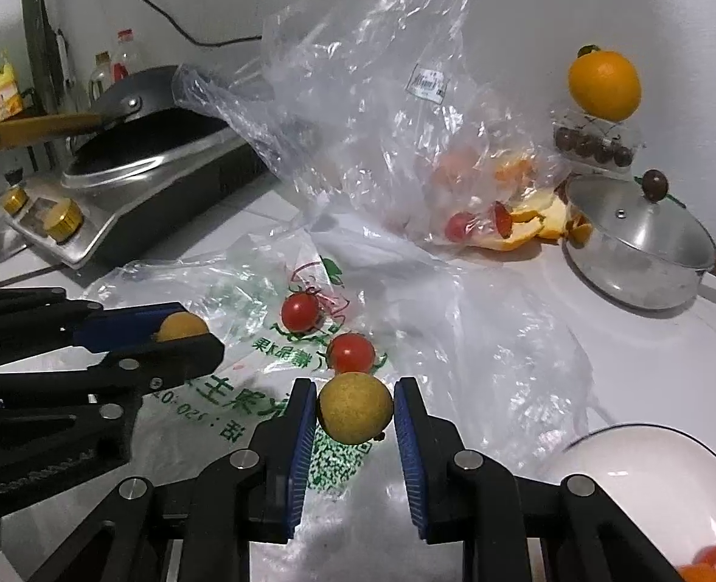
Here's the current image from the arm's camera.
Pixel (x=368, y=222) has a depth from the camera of 271mm.
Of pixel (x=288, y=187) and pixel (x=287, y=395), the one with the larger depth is pixel (x=288, y=187).
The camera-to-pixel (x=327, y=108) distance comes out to 293mm.
